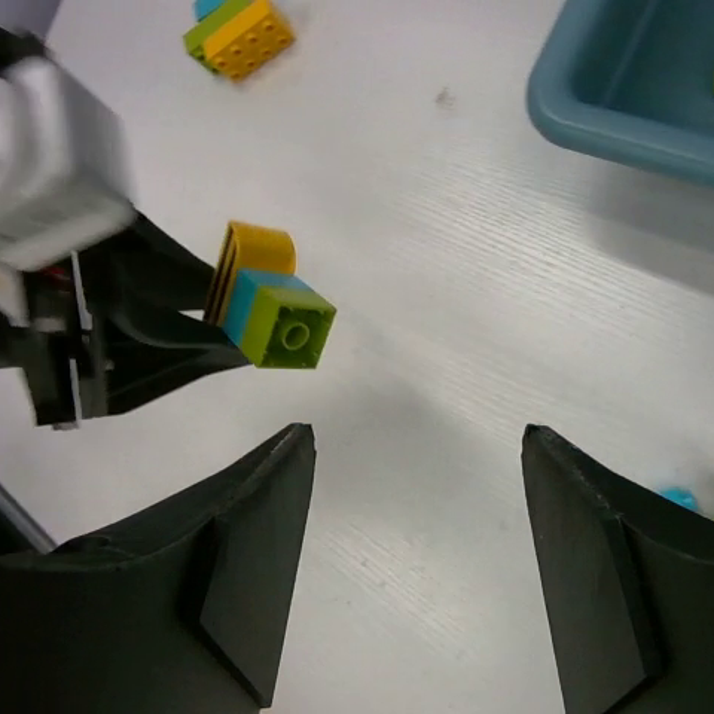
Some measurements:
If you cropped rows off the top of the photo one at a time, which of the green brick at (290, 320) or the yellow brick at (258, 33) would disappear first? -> The yellow brick
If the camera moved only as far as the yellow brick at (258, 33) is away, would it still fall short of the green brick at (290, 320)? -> No
